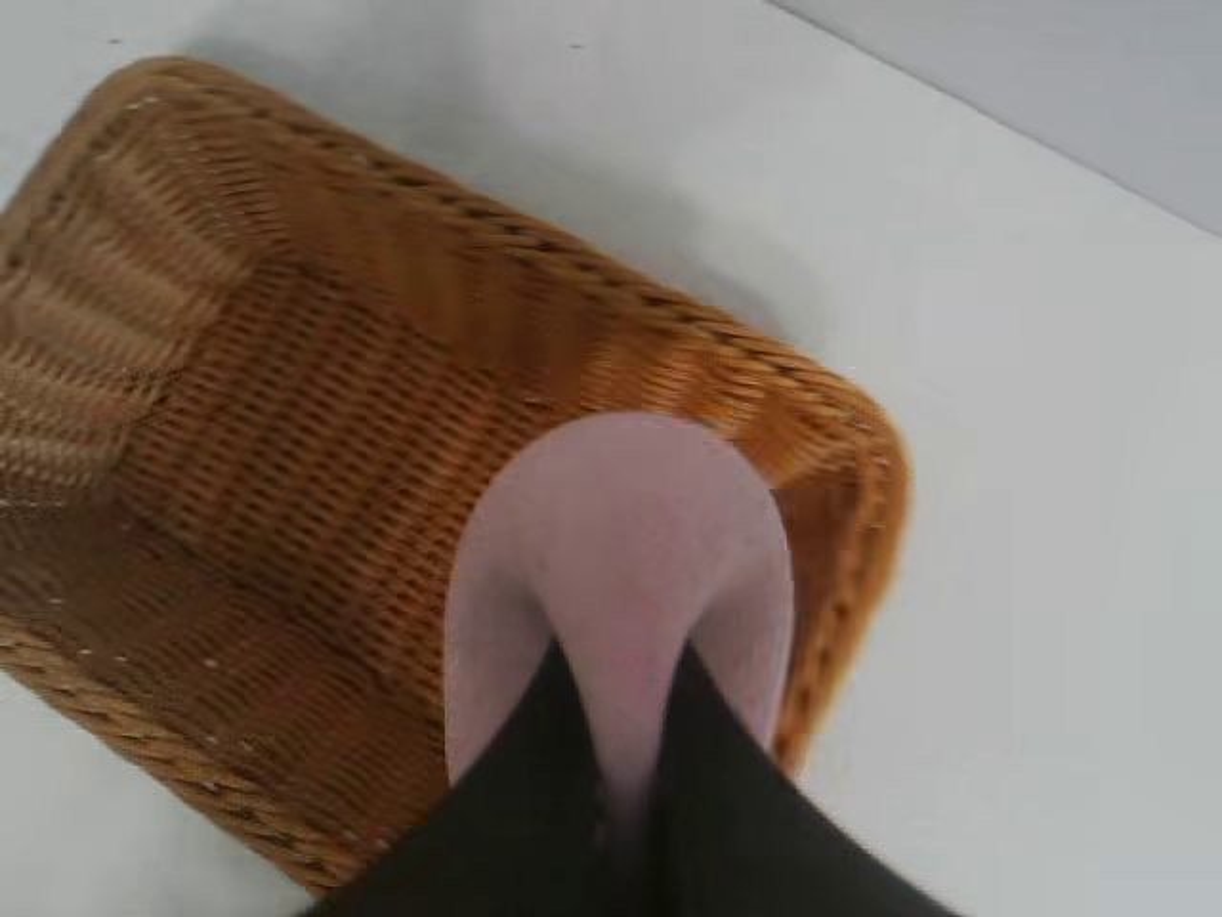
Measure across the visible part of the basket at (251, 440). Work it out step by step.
Physical size ≈ 18.5 cm
Edges: (229, 831), (535, 219)
Size in the image = sqrt((535 - 229)^2 + (831 - 219)^2) = 684 px
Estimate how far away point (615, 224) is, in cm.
36.9
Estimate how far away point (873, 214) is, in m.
0.363
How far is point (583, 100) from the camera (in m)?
0.381
